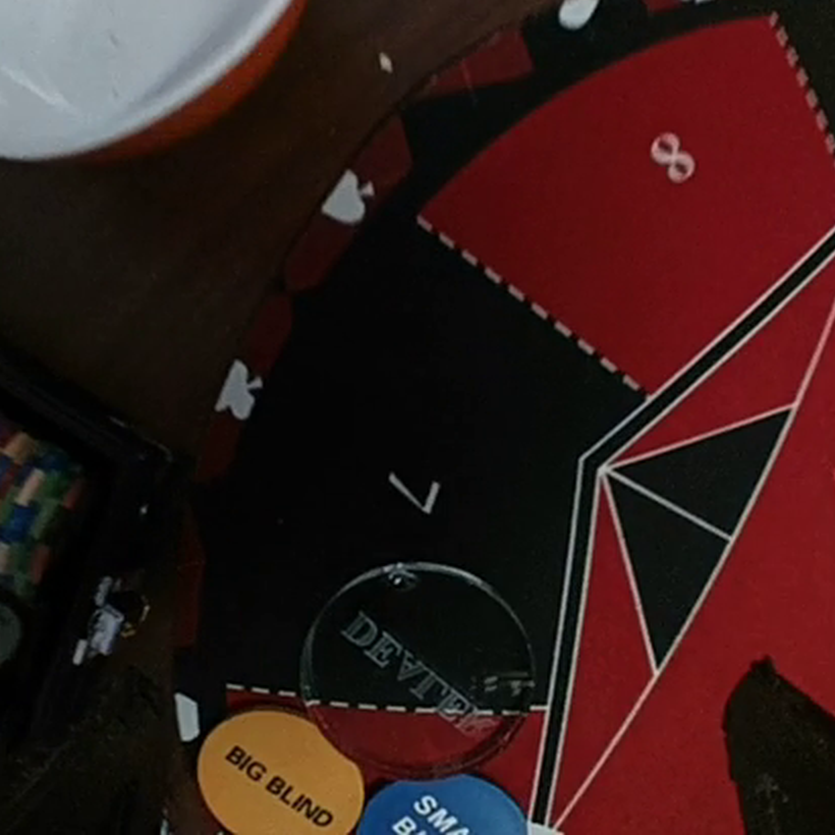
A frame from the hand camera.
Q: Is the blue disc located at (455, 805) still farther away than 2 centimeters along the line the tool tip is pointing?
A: yes
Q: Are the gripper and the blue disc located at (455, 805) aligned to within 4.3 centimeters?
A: no
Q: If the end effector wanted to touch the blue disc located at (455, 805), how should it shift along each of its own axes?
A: right by 0.2 centimeters, then down by 9.3 centimeters, then forward by 3.4 centimeters
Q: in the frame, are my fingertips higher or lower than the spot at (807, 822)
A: higher
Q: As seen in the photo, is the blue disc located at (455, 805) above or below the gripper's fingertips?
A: below
